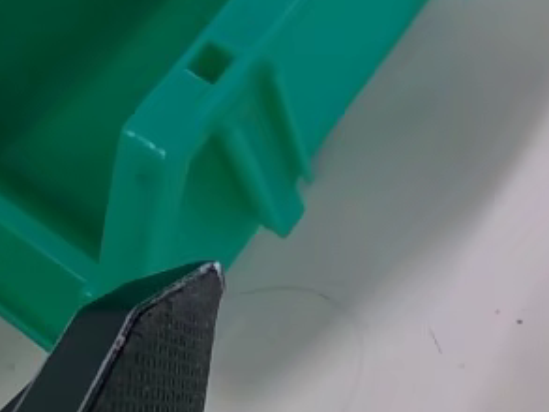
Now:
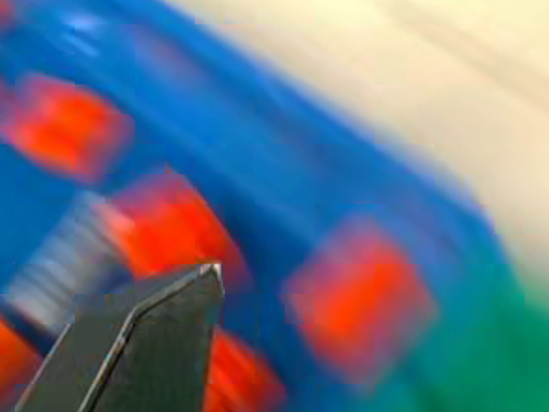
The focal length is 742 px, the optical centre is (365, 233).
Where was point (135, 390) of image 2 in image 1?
on the gripper
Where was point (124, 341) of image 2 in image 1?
on the gripper
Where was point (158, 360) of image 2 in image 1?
on the gripper
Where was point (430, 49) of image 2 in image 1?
out of view
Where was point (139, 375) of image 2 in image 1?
on the gripper
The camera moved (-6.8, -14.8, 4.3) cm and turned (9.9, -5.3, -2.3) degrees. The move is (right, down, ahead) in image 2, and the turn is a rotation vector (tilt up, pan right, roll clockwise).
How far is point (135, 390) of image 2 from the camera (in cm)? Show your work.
In image 1: it moves with the camera, so can't triangulate
Depth: about 7.2 cm
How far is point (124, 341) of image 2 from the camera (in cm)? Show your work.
In image 1: it moves with the camera, so can't triangulate
Depth: about 7.2 cm
